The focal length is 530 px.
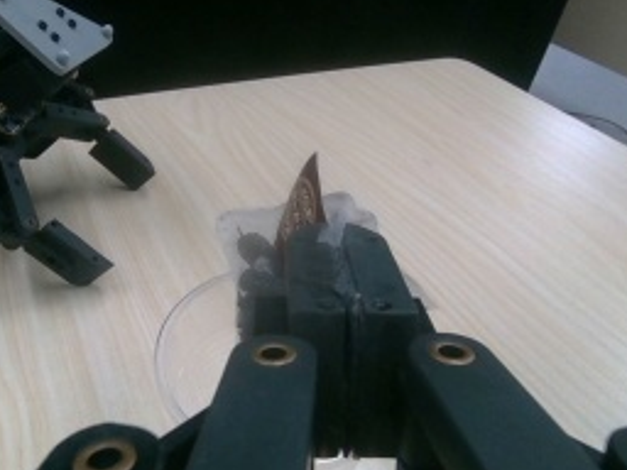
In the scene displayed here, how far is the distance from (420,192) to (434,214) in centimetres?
2.6

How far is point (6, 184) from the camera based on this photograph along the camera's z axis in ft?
0.823

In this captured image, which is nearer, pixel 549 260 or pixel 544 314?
pixel 544 314

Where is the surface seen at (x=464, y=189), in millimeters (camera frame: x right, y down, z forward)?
(110, -34, 400)

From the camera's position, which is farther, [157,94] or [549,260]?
[157,94]

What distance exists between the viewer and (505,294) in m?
0.317

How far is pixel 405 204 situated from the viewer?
1.235 ft

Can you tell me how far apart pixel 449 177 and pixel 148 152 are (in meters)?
0.228

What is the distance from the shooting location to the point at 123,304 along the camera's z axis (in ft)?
0.899

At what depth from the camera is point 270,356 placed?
74 millimetres

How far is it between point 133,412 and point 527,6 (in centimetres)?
126.3

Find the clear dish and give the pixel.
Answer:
(184,341)

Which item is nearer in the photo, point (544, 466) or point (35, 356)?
point (544, 466)

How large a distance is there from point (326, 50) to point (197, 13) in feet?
0.859

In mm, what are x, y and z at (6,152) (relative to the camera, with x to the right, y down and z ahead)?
(-155, -41, 258)

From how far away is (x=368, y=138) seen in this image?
44.3cm

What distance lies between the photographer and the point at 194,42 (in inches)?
32.00

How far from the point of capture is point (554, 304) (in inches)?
12.45
